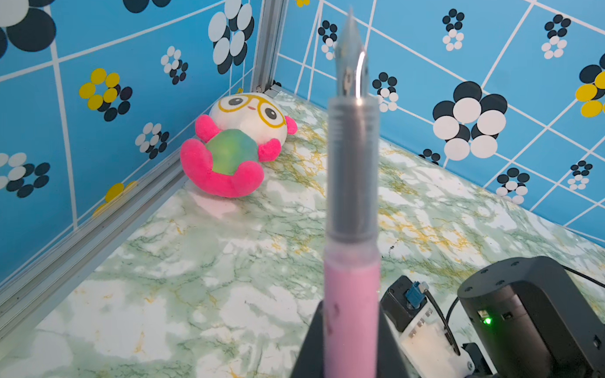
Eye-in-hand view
<question>Which has the larger distance to the camera, the spot at (23, 190) or the spot at (407, 302)?</question>
<answer>spot at (23, 190)</answer>
<question>Estimate how far from the lens the spot at (225, 114) is. Answer in millimeters.</question>
<answer>464</answer>
<question>Is the spot at (265, 85) further back in the scene than the spot at (254, 351)? True or false?</question>
<answer>true</answer>
<question>how far away is the spot at (592, 154) from the camera in this shot
Answer in millimeters.</question>
<answer>510</answer>
<question>How far away does the spot at (594, 361) sit from the point where this was shot? Answer in millimeters.</question>
<answer>160</answer>
<question>How much distance lies between the spot at (265, 85) and the spot at (225, 114), point to point? Answer in millimeters.</question>
<answer>256</answer>
